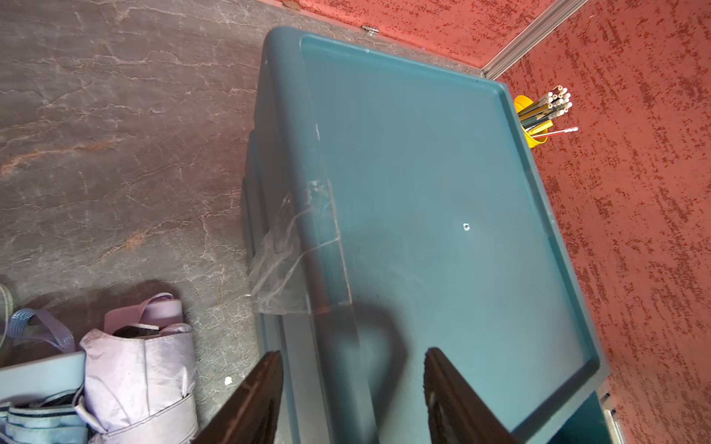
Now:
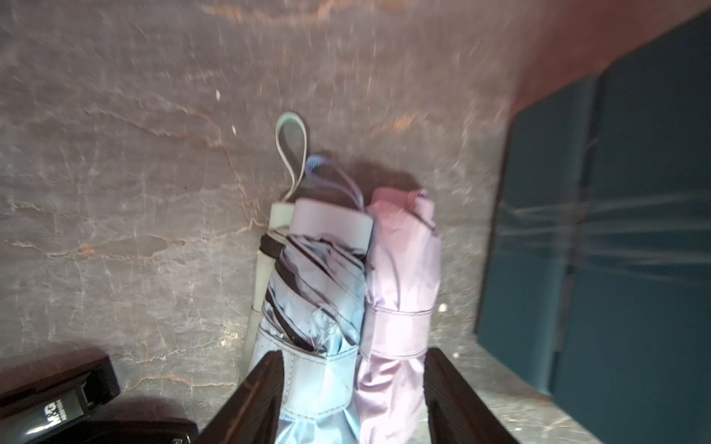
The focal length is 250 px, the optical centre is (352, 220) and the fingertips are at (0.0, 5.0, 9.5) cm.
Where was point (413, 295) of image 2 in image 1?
[139, 403]
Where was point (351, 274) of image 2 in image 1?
[35, 428]
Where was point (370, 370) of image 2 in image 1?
out of view
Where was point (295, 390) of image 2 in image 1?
out of view
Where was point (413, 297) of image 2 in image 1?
[141, 404]
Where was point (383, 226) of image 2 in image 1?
[89, 356]
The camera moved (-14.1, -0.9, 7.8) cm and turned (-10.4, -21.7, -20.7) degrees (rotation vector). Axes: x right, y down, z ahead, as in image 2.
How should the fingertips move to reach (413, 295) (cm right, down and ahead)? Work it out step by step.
Same point in image 1: (139, 403)
Lens distortion: small
Corrected for the turn = (139, 403) rotated by (10.4, 21.7, 20.7) degrees = (247, 265)
Parallax in x = 247 - 413 = -166 px
Pixels from centre = 247 - 352 = -105 px
Depth = (focal length * move right - pixels from centre * move ahead) / parallax = (250 * (-14.1) - (-105) * 7.8) / (-166) = (-3525 - (-819)) / (-166) = -2706 / (-166) = 16.3 cm
Right of the camera ≈ 3.9 cm
Down from the camera ≈ 4.6 cm
Offset = (right, down, depth) - fingertips = (3.9, 4.6, 16.3) - (0.0, 5.0, 9.5) = (3.9, -0.4, 6.8) cm
Between the fingers? no
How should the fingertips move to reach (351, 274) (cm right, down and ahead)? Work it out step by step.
Same point in image 1: (35, 428)
Lens distortion: small
Corrected for the turn = (35, 428) rotated by (10.4, 21.7, 20.7) degrees = (194, 250)
Parallax in x = 194 - 351 = -157 px
Pixels from centre = 194 - 352 = -158 px
Depth = (focal length * move right - pixels from centre * move ahead) / parallax = (250 * (-14.1) - (-158) * 7.8) / (-157) = (-3525 - (-1232.4)) / (-157) = -2292.6 / (-157) = 14.6 cm
Right of the camera ≈ -0.1 cm
Down from the camera ≈ 3.0 cm
Offset = (right, down, depth) - fingertips = (-0.1, 3.0, 14.6) - (0.0, 5.0, 9.5) = (-0.1, -2.0, 5.1) cm
Between the fingers? no
